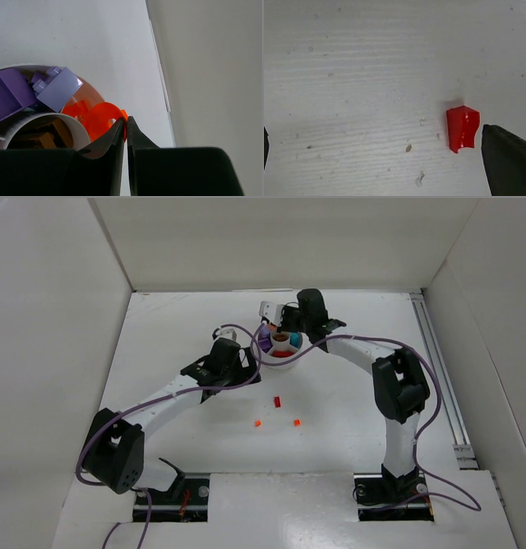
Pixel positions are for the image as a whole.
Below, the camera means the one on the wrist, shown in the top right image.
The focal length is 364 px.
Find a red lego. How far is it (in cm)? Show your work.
Location: (462, 129)
Endpoints: (462, 105), (465, 147)
Apparent size = sqrt((465 - 462)^2 + (147 - 105)^2) = 42 px
True size: about 3.0 cm
Depth = focal length * true size / apparent size = 364 * 3.0 / 42 = 26.0 cm
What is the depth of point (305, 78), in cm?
22.3
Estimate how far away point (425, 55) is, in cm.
24.9
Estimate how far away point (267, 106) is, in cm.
21.8
